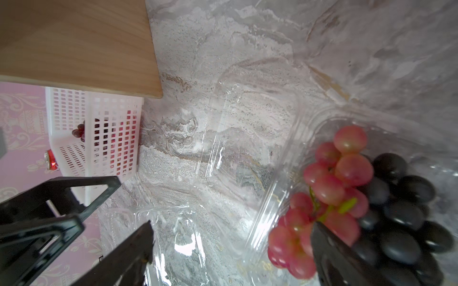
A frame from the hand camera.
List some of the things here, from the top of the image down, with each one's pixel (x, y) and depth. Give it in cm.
clear plastic container: [310, 120]; 16.5 cm
red grape bunch: [79, 132]; 41.8 cm
white plastic basket: [110, 148]; 30.5 cm
red can: [51, 163]; 45.7 cm
clear plastic container: [179, 259]; 32.2 cm

